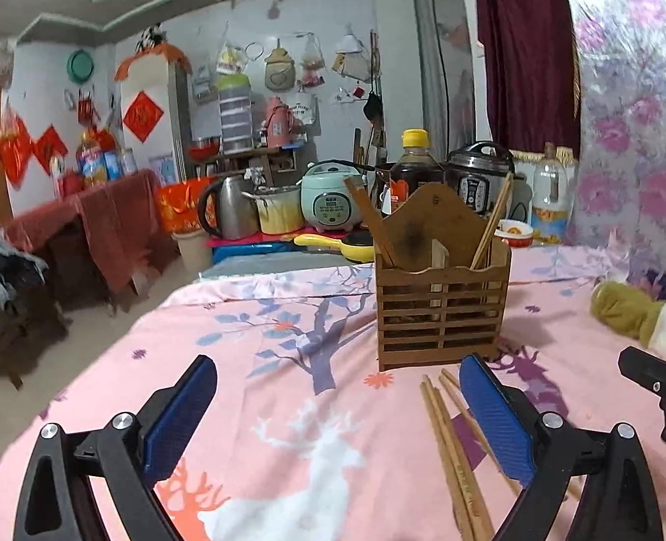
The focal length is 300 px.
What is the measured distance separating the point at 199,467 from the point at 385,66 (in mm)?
2438

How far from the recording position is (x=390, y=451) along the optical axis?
21.5 cm

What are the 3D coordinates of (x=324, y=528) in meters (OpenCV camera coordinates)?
(-0.007, 0.177, 0.152)

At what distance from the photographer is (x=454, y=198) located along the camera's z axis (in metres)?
0.322

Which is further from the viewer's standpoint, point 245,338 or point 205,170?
point 205,170

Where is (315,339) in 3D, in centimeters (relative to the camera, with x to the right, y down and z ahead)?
(-2.2, 8.9, 38.1)

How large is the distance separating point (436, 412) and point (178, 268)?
7.230 ft

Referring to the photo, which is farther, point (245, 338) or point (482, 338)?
point (245, 338)

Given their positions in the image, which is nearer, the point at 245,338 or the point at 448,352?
the point at 448,352

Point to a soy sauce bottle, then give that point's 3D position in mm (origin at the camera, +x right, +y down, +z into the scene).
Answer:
[414, 159], at (104, -143, 362)

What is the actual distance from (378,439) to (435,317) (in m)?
0.142

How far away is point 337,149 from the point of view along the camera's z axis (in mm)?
2349

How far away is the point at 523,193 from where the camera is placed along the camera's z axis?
885 mm

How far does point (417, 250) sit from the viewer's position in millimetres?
341

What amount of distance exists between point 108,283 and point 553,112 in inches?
83.51

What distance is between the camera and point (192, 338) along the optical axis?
0.409m

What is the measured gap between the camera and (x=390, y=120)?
2.066 metres

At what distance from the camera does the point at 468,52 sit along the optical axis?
1792 mm
